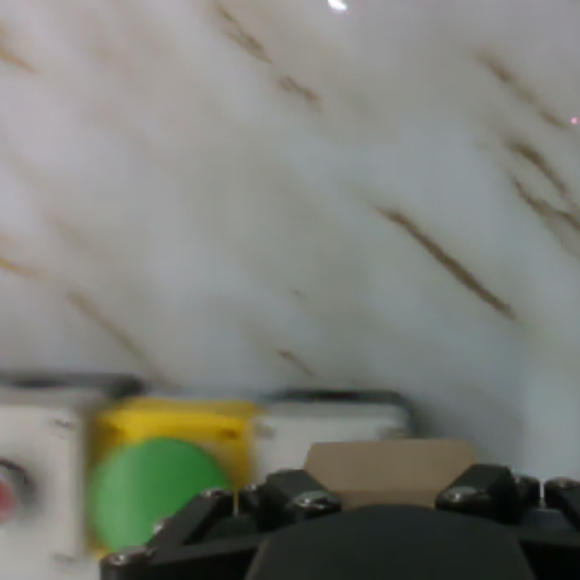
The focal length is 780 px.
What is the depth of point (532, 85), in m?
0.418
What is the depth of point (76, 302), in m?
0.422
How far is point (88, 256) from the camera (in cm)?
42.1
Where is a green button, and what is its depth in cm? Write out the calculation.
Location: (161, 470)
Opposite edges: (91, 521), (202, 450)
Apparent size = √((202 - 91)² + (521 - 450)²) = 132 px
Physical size ≈ 5.8 cm
Depth = focal length · physical size / apparent size = 780 · 5.8 / 132 = 34.3 cm
